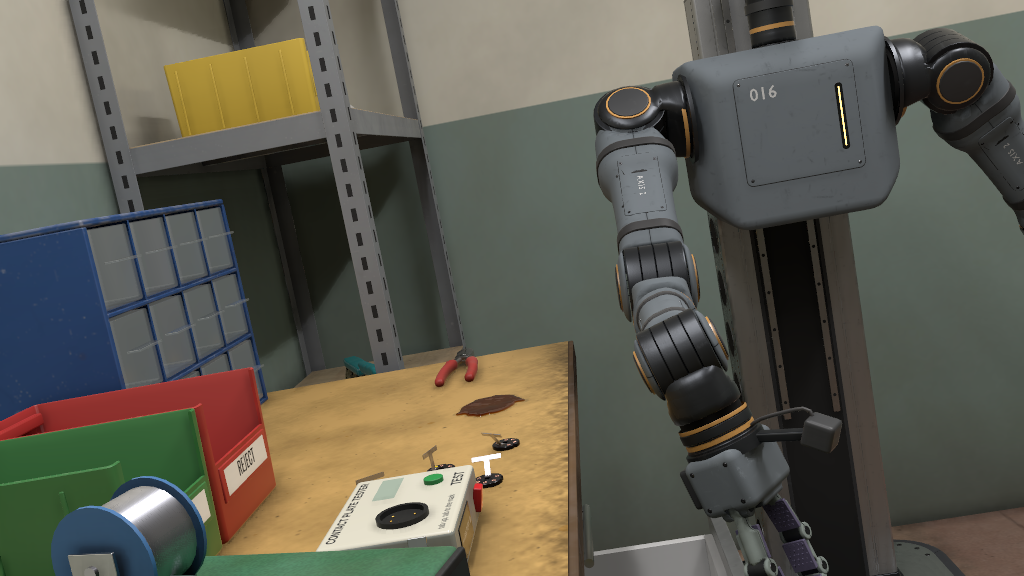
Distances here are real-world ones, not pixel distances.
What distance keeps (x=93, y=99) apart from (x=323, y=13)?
37.9 cm

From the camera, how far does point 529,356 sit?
4.424ft

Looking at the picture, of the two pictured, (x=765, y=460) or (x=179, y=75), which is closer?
(x=765, y=460)

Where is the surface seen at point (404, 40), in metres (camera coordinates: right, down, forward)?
(-0.241, -0.554, 2.116)

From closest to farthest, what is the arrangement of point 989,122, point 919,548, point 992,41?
point 989,122 < point 919,548 < point 992,41

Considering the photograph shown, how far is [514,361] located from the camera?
133.4cm

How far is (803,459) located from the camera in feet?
4.991

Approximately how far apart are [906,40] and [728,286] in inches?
17.28

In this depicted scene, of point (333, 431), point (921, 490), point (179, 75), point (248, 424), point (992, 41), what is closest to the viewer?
point (248, 424)

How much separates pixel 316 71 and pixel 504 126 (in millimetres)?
839

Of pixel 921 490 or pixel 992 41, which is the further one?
pixel 921 490

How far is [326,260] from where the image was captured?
7.468ft

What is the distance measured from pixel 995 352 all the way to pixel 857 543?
92.5cm

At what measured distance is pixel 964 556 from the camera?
2086 millimetres

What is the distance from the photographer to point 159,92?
1698 millimetres

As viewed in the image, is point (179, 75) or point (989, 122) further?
point (179, 75)

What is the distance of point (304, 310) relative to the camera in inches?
88.14

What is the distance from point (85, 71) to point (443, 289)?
0.971 m

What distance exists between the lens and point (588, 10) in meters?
2.155

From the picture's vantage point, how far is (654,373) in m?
0.782

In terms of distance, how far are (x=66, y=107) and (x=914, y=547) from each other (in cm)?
155.1

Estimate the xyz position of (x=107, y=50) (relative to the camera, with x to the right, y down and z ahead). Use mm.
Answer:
(-654, -384, 1528)

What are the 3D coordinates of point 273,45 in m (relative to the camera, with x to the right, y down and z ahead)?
(-0.381, -0.387, 1.511)
